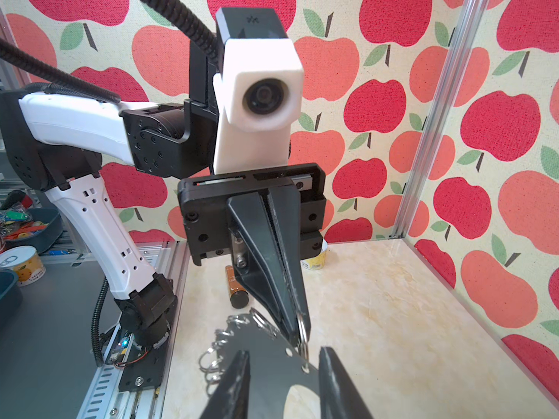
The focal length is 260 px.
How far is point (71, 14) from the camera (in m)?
0.516
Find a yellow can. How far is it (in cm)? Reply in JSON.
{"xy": [18, 259], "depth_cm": 61.5}
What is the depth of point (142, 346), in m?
0.500
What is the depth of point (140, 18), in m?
0.536
